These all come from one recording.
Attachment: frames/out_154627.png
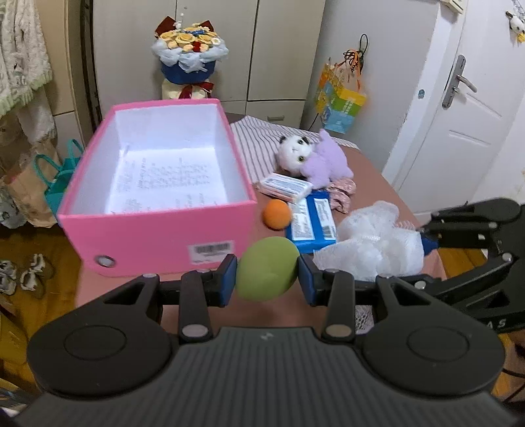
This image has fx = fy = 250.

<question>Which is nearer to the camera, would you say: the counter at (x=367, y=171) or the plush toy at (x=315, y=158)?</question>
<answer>the plush toy</answer>
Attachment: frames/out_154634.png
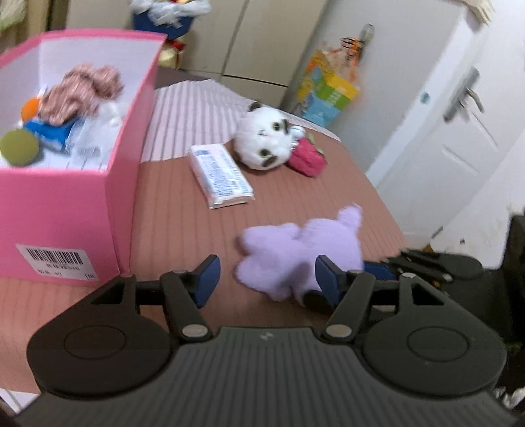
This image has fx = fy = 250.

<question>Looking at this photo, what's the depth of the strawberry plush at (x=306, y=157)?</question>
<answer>about 11.9 inches</answer>
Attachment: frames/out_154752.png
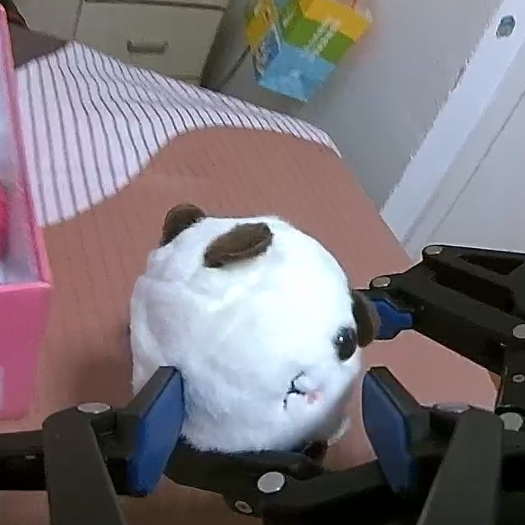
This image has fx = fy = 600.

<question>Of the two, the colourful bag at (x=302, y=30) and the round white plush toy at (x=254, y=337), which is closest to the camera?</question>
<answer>the round white plush toy</answer>
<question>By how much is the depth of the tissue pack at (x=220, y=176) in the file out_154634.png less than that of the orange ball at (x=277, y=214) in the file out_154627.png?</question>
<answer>4.1 inches</answer>
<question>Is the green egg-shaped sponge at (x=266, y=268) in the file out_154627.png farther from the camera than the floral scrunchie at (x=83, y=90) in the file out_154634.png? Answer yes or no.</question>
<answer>no</answer>
